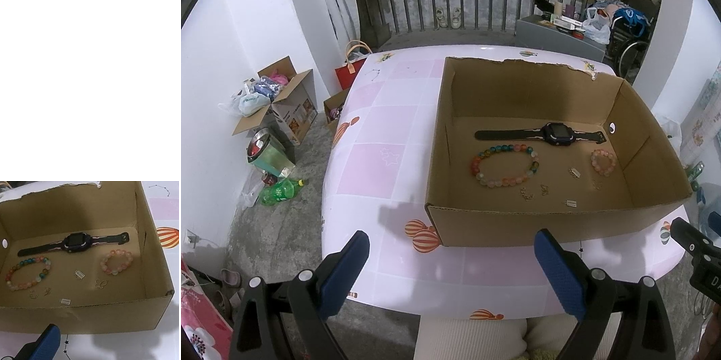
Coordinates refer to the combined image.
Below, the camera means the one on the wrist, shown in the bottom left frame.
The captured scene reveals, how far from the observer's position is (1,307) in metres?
0.160

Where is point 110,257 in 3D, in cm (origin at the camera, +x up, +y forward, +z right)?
(2.2, 29.4, 3.6)

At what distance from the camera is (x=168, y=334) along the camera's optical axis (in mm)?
203

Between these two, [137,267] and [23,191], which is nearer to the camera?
[137,267]

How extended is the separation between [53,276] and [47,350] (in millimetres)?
213

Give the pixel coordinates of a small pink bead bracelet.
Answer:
(117, 262)

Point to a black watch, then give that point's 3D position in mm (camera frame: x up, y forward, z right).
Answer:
(74,242), at (51, 317, -28)

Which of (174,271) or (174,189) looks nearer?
(174,271)

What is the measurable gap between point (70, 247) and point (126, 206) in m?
0.126

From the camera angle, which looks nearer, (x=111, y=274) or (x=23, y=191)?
(x=111, y=274)

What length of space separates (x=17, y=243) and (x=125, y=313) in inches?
12.41

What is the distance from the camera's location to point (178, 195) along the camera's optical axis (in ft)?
1.234

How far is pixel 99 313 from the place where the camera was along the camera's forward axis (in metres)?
0.152

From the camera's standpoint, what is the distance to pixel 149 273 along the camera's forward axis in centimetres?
20.5

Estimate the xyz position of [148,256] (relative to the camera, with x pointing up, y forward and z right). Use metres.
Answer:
(0.018, 0.204, 0.073)

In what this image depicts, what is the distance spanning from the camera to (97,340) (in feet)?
0.726

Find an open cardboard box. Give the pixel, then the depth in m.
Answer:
[63,316], 0.164 m

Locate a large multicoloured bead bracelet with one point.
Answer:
[28,273]

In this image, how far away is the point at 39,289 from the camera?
28.9 centimetres

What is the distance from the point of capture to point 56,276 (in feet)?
0.976

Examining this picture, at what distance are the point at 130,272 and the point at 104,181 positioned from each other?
0.159m
